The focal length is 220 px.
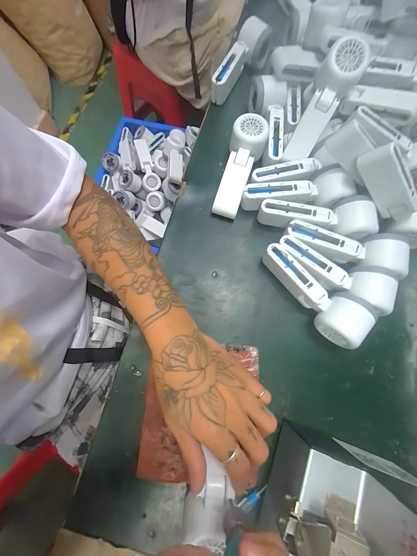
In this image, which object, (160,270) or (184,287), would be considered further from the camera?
(184,287)

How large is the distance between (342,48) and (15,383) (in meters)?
0.612

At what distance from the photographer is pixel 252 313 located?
322 millimetres

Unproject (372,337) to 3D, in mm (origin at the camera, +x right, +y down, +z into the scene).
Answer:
(238, 86, 320)

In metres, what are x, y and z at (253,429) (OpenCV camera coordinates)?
(0.041, 0.139, 0.202)

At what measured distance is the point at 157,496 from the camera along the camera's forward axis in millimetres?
267

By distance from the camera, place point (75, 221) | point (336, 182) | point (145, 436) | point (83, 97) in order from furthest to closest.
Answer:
point (83, 97) > point (336, 182) > point (75, 221) > point (145, 436)

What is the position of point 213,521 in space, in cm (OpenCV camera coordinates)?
(0.5, 23.3, 21.1)

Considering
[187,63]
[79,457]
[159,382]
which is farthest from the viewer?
[187,63]

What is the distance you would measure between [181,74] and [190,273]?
31.44 inches

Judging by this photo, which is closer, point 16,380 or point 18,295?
point 18,295

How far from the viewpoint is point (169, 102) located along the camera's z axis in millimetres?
872

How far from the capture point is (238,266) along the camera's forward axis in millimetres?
339

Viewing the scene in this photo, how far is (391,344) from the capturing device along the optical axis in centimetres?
31.5

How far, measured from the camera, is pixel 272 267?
1.097 feet

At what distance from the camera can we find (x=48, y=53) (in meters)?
1.332

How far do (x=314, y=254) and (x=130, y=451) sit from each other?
354mm

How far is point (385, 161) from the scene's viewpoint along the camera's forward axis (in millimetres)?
262

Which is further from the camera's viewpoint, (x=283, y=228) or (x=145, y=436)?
(x=283, y=228)

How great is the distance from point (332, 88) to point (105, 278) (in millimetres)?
411

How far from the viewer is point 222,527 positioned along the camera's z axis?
207 mm

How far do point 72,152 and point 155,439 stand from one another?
35.8 cm

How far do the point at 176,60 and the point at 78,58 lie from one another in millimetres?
1127
